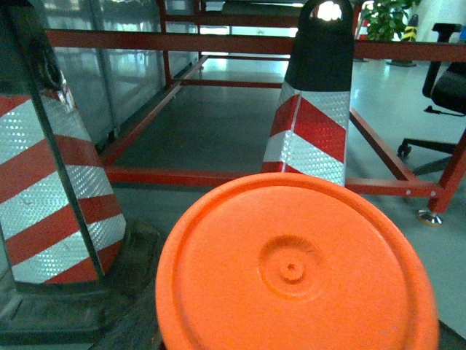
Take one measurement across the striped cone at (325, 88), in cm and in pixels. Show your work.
Real size ≈ 12.6 cm
Opposite edges: (283, 82), (350, 93)
Apparent size = √((350 − 283)² + (93 − 82)²) = 68 px
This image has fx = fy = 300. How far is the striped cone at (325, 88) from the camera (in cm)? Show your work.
Distance = focal length × real size / apparent size = 300 × 12.6 / 68 = 55.6 cm
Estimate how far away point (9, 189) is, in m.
0.53
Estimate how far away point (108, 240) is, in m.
0.68
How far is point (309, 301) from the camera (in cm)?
6.2
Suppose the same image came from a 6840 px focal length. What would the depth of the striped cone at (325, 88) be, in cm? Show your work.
Distance = focal length × real size / apparent size = 6840 × 12.6 / 68 = 1267.4 cm
